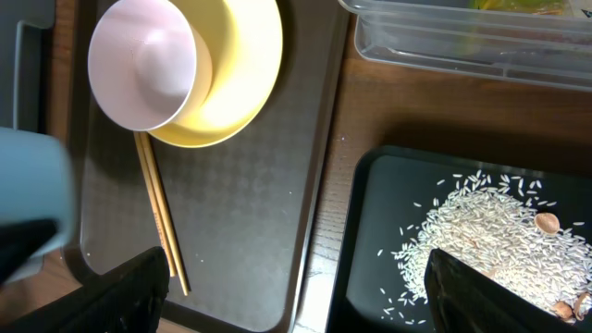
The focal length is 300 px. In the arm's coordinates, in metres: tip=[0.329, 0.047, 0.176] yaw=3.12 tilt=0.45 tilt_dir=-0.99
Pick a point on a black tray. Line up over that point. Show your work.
Black tray: pixel (400, 172)
Where the gripper would land: (349, 192)
Offset right in the picture ≈ 0.044 m
Offset up in the picture ≈ 0.020 m
Picture right, in the arm's axes = (cos(yaw), sin(yaw)) = (cos(3.12), sin(3.12)) = (-1.000, 0.022)
Picture up, in the arm's axes = (-sin(yaw), cos(yaw)) = (-0.022, -1.000)
Move = offset right × picture right + offset up × picture up = 0.044 × (-1.000, 0.022) + 0.020 × (-0.022, -1.000) = (-0.044, -0.019) m
Target = tip + move = (0.329, 0.047) + (-0.044, -0.019) = (0.285, 0.028) m
Distance to move = √((-0.044)² + (-0.019)²) = 0.048 m
Already lined up (within 0.02 m)? 0.048 ≥ 0.02, so no
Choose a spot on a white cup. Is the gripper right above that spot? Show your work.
White cup: pixel (149, 54)
Where the gripper would land: (349, 192)
Offset right in the picture ≈ -0.203 m
Offset up in the picture ≈ 0.136 m
Picture right, in the arm's axes = (cos(yaw), sin(yaw)) = (cos(3.12), sin(3.12)) = (-1.000, 0.022)
Picture up, in the arm's axes = (-sin(yaw), cos(yaw)) = (-0.022, -1.000)
Move = offset right × picture right + offset up × picture up = -0.203 × (-1.000, 0.022) + 0.136 × (-0.022, -1.000) = (0.200, -0.140) m
Target = tip + move = (0.329, 0.047) + (0.200, -0.140) = (0.529, -0.093) m
Distance to move = √(0.200² + (-0.140)²) = 0.244 m
Lined up (within 0.02 m)? 0.244 ≥ 0.02, so no
